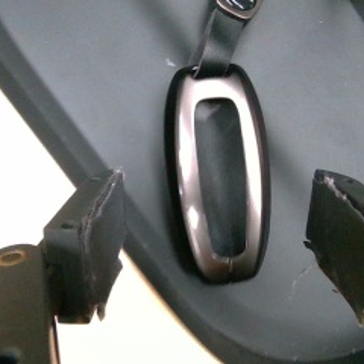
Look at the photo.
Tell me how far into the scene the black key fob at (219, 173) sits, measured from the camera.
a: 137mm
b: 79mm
a

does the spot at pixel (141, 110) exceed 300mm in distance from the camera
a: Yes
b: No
b

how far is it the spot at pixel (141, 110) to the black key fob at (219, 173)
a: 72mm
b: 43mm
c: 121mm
b

